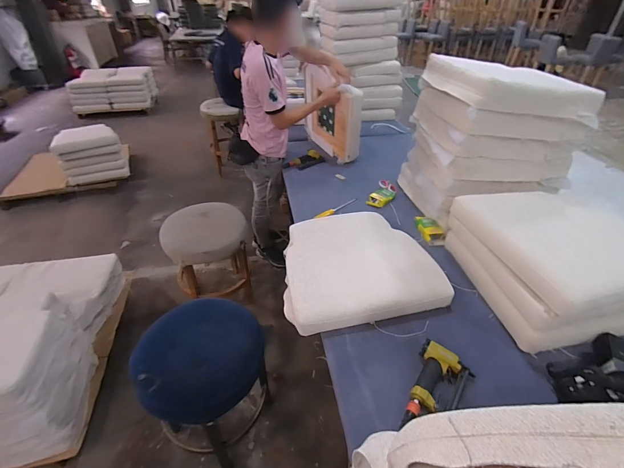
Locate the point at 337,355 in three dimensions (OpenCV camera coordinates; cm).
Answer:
(7.5, 35.4, 92.5)

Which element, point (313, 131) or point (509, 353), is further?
point (313, 131)

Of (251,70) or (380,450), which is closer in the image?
(380,450)

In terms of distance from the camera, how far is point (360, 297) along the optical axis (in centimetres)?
101.1

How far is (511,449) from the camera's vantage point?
280 mm

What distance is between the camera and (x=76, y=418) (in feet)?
4.456

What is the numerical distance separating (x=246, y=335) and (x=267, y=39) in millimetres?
1690

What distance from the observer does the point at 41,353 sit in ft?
4.109

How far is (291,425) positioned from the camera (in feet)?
4.964

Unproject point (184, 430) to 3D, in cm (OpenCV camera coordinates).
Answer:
(-60.1, 92.4, 150.1)

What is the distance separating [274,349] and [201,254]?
692 mm

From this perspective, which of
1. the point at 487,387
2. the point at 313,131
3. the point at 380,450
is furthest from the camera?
the point at 313,131

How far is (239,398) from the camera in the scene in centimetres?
112.4

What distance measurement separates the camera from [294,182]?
181.4 centimetres

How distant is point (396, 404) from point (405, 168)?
1.264 metres

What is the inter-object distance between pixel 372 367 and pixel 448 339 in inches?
9.76

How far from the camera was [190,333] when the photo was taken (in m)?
1.132

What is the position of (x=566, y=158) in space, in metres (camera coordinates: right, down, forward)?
(1.022, -0.304, 1.281)

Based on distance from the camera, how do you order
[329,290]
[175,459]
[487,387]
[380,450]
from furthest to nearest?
[175,459]
[329,290]
[487,387]
[380,450]

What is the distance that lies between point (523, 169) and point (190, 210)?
1.653 meters

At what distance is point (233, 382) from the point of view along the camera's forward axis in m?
1.109

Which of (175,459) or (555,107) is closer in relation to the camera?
(555,107)

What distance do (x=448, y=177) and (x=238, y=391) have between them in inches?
44.97
